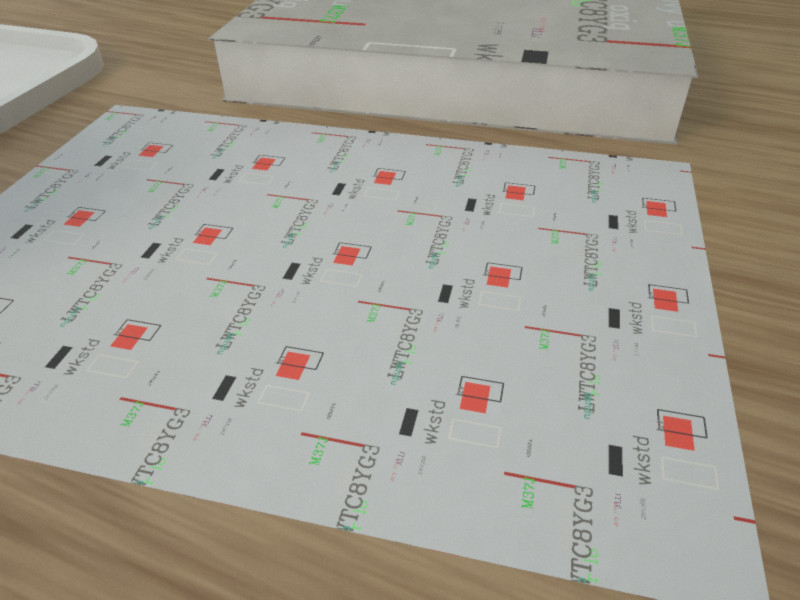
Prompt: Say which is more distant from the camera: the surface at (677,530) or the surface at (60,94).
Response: the surface at (60,94)

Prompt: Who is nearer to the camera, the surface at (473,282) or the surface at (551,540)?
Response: the surface at (551,540)

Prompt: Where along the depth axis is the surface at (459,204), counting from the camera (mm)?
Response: 275 millimetres

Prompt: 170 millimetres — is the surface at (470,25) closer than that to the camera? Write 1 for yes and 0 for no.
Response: 0

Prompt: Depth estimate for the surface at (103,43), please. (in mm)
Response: 422 millimetres

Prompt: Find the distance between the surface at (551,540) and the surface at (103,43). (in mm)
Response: 417 millimetres

